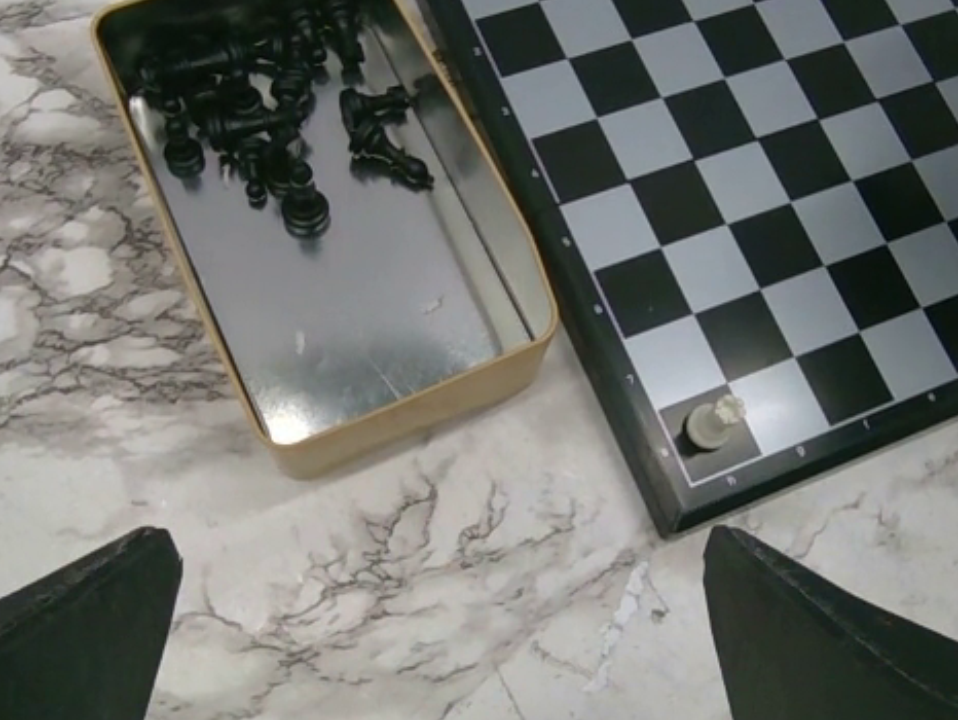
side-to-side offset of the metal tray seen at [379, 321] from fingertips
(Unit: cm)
left 3.3 centimetres
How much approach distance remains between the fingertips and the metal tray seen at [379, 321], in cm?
18.7 centimetres
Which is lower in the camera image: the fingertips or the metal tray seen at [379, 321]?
the fingertips
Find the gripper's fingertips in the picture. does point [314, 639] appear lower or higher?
lower
